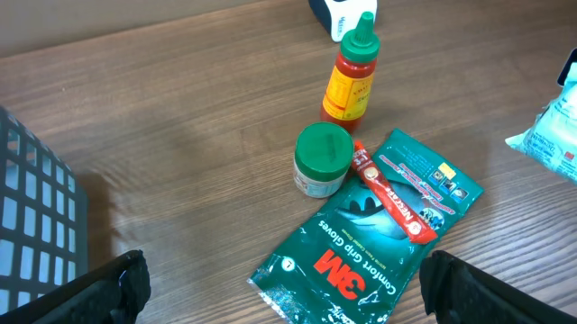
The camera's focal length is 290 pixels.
1. How far must the end effector travel sideways and vertically to aim directly at the green pouch near (334,277)? Reply in plain English.
It needs 5.0 centimetres right and 18.7 centimetres down.
2. How far should the end effector advance along its axis to be level with the green pouch near (334,277)? Reply in plain English.
I'd say 16.6 centimetres.
3. Sideways, where's the green lid near (323,152) compared to the fingertips? Reply in plain English.
3.8 centimetres right, roughly.
4. how far away is the green lid near (323,152) from the camera in this shot
Reply in plain English.
The green lid near (323,152) sits about 32.4 centimetres away.
